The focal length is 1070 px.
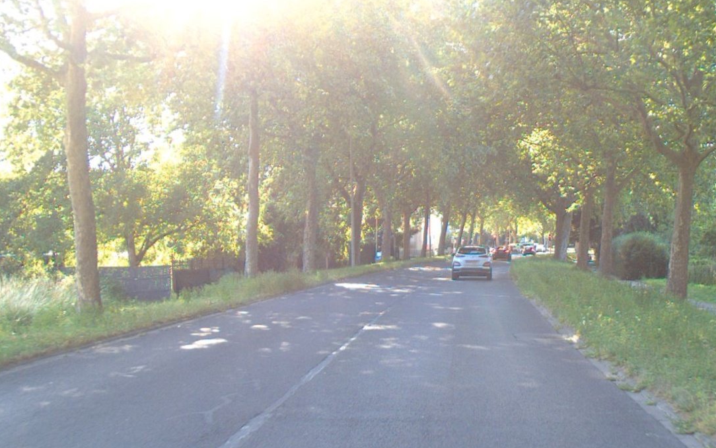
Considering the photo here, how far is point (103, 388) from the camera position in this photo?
11910 mm

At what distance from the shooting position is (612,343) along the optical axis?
14360 millimetres

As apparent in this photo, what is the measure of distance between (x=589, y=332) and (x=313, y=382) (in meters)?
6.19

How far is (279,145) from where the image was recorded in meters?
47.2

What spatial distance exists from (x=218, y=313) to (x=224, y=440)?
51.8ft

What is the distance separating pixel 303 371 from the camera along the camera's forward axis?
1353 centimetres

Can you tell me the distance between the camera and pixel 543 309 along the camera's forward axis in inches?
1036

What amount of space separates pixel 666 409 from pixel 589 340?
6706 mm

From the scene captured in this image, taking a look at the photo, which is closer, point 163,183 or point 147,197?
point 147,197

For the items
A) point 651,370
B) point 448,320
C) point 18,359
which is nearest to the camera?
point 651,370

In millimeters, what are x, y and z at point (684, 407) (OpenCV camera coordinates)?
(3040, 1630, 9672)

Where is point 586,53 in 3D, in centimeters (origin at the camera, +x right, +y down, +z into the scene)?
(640, -458, 2959)

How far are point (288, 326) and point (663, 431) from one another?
501 inches

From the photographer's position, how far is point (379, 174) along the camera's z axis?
236 ft

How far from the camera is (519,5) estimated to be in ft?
81.0

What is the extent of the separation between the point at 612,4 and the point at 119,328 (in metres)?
12.6

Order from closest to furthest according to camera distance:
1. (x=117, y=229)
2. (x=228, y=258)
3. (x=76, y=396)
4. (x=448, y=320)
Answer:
(x=76, y=396)
(x=448, y=320)
(x=117, y=229)
(x=228, y=258)

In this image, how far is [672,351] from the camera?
1378 cm

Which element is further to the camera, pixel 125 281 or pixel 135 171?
pixel 135 171

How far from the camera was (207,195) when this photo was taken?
53.5 m

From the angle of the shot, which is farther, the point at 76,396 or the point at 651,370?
the point at 651,370

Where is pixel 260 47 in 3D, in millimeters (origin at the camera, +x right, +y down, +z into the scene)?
(-2160, -3760, 24357)

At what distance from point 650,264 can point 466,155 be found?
1527 centimetres
